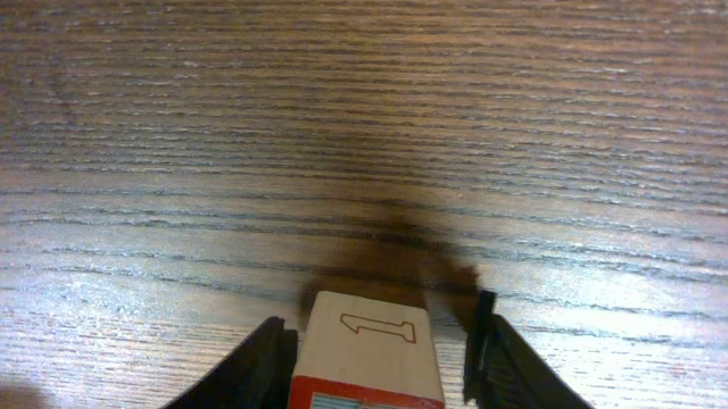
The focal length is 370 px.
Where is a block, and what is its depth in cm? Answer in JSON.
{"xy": [367, 359], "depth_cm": 7.7}
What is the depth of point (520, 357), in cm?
6.9
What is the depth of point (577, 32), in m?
0.076
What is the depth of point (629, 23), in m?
0.075
